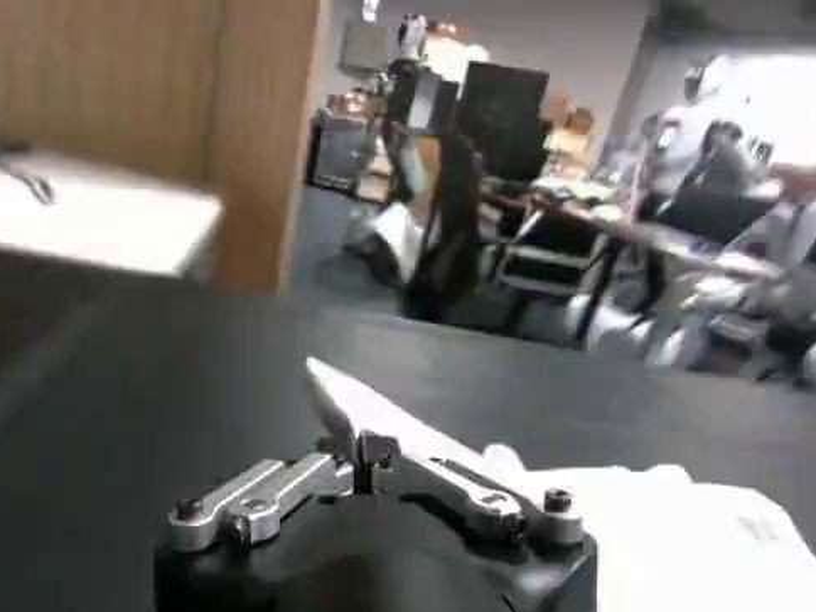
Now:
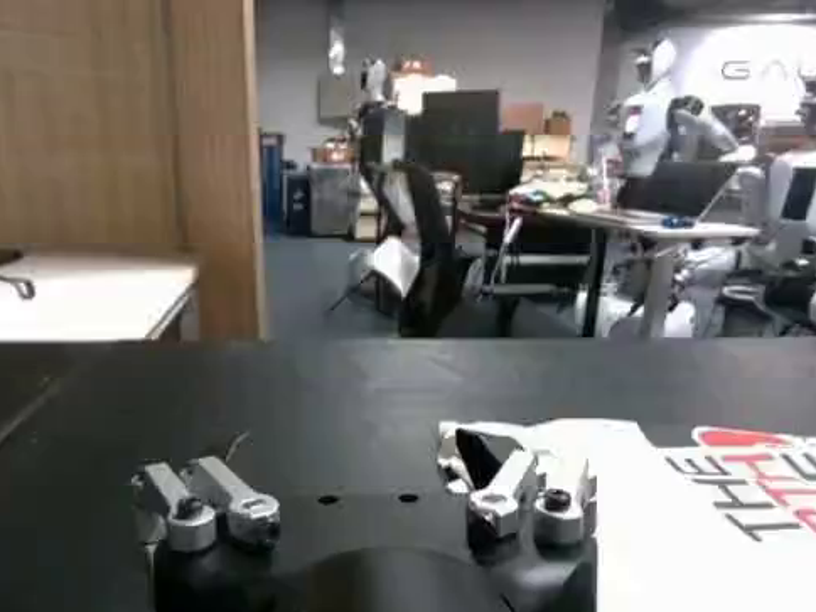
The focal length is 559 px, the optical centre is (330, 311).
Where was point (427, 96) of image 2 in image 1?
[473, 66]
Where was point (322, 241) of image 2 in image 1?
[323, 192]
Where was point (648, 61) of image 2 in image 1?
[697, 77]
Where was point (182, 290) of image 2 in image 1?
[208, 225]
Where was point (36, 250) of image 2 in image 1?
[46, 146]
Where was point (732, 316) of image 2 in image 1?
[716, 349]
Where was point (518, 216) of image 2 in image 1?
[539, 209]
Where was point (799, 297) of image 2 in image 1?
[793, 342]
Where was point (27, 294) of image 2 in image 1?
[46, 199]
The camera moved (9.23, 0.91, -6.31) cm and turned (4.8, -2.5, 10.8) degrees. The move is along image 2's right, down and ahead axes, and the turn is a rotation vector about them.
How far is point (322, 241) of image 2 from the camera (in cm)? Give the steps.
In image 1: (323, 192)
Lens distortion: small
Without the rotation = (323, 192) rotated by (-4.8, 2.5, -10.8) degrees = (330, 241)
Shift in x = 330 − 322 = 8 px, too small to triangulate
Estimated depth ≈ 625.5 cm
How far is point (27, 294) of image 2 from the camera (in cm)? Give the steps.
In image 1: (46, 199)
Lens distortion: small
Without the rotation = (46, 199) rotated by (-4.8, 2.5, -10.8) degrees = (67, 300)
Shift in x = 67 − 27 = 40 px
Pixels from centre = 67 − 330 = -263 px
Depth = (focal length × move right − pixels from centre × move ahead) ÷ shift = (559 × 9.23 − (-263) × (-6.31)) ÷ 40 = (5159.57 − 1659.53) ÷ 40 = 3500.04 ÷ 40 = 87.5 cm
